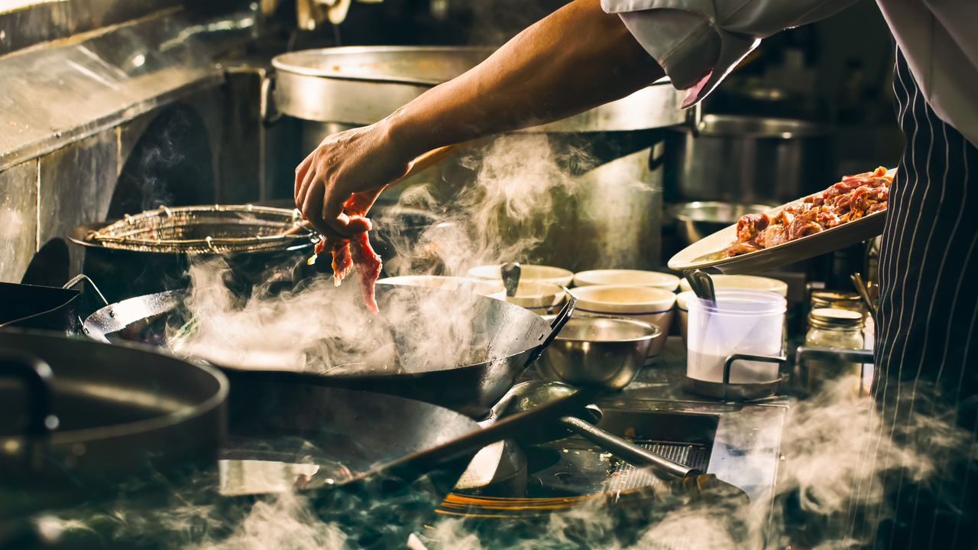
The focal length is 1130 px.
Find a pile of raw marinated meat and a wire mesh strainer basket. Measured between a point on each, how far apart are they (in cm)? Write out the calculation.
Pile of raw marinated meat: pixel (814, 213), depth ~ 110.2 cm
Wire mesh strainer basket: pixel (205, 230), depth ~ 137.2 cm
Gap in the image plane ~ 66.1 cm
Depth gap = 137.2 - 110.2 = 27.0 cm
Distance = sqrt(gap in the image plane**2 + depth gap**2) = sqrt(66.1**2 + 27.0**2) = 71.4 cm
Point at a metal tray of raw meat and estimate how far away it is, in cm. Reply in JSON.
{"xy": [778, 252], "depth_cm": 106.1}
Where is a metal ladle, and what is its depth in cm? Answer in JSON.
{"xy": [587, 428], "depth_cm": 100.4}
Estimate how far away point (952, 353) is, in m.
0.90
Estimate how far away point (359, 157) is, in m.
0.95
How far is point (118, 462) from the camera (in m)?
0.61
